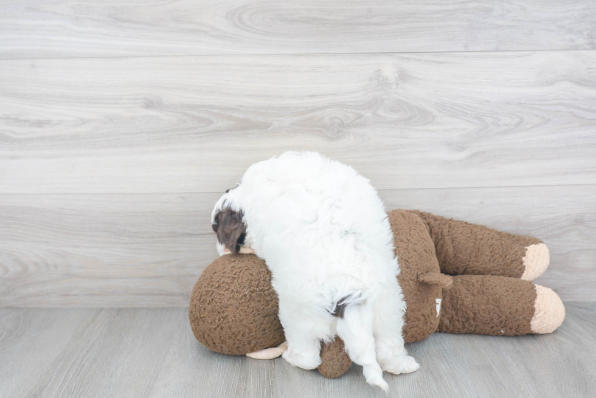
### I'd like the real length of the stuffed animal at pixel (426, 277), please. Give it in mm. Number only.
516

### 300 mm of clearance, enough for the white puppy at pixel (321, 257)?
yes

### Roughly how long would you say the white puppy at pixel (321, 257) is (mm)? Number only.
313

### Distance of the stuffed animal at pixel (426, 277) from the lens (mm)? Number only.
841

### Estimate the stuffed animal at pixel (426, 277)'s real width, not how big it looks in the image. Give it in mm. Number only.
184

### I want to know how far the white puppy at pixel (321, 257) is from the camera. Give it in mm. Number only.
772

